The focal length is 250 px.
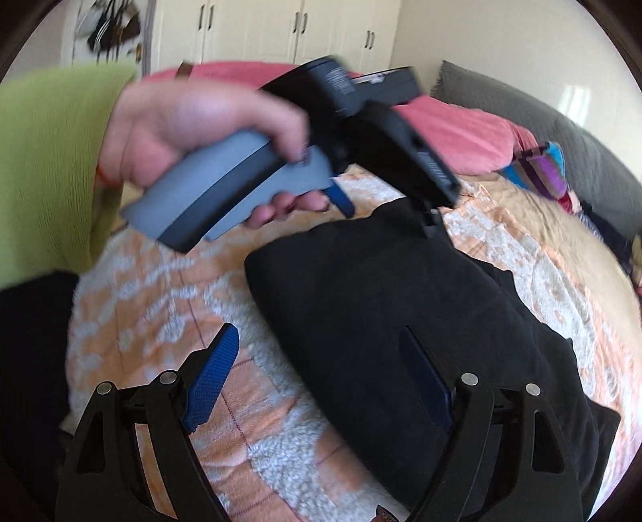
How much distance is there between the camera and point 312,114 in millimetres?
108

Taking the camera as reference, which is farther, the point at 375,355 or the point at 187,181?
the point at 375,355

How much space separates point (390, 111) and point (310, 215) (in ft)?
0.560

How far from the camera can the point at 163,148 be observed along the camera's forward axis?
81mm

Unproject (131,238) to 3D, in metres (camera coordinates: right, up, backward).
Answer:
(-0.180, 0.025, -0.185)

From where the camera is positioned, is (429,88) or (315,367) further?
(429,88)

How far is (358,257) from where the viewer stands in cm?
18.8

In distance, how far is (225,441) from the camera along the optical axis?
0.328 ft

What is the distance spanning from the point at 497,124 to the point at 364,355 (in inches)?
40.50

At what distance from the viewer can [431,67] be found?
5.066 feet

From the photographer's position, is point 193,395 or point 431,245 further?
point 431,245

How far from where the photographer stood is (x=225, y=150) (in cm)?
9.8

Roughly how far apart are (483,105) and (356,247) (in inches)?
80.63

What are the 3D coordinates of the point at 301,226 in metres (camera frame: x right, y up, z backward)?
(-0.018, 0.038, -0.249)

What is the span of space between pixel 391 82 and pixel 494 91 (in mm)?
2087

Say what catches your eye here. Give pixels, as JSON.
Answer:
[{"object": "grey cushion", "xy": [541, 133]}]

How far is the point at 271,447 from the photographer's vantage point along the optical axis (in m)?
0.103

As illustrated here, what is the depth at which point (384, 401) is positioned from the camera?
11.9 cm
